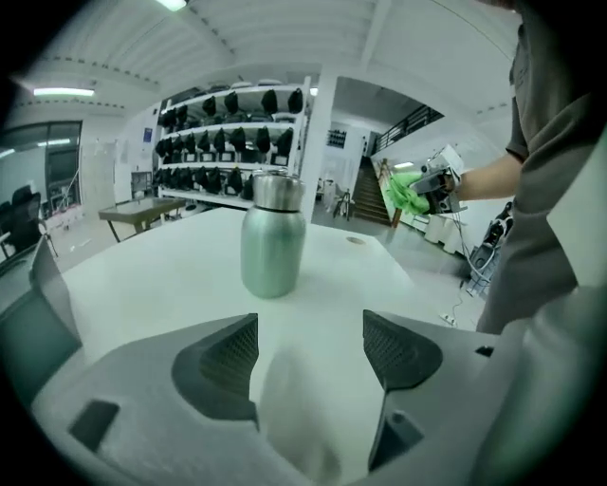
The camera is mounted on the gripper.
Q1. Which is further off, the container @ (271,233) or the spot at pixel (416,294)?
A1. I think the spot at pixel (416,294).

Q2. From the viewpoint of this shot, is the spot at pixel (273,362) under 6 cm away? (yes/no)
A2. No.

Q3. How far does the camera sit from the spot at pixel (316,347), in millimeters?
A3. About 119 mm from the camera.

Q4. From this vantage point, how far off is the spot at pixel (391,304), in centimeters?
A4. That's 19.1 cm.

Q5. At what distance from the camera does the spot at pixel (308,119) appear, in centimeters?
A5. It's roughly 151.6 cm from the lens.

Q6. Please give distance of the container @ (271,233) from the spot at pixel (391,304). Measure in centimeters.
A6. Best guess: 19.8 cm.

